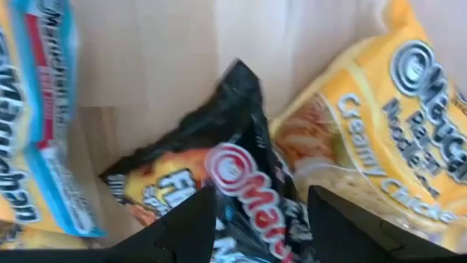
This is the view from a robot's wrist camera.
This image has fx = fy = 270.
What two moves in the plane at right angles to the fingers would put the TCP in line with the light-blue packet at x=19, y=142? left 10.9 cm; up 1.8 cm
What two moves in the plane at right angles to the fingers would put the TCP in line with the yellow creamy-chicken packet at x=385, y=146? right 5.5 cm; up 1.4 cm
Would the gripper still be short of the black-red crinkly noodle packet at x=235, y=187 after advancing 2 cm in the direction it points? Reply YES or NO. NO
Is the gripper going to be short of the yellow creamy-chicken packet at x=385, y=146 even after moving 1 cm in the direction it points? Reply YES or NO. YES
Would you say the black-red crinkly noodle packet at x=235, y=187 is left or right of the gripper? left
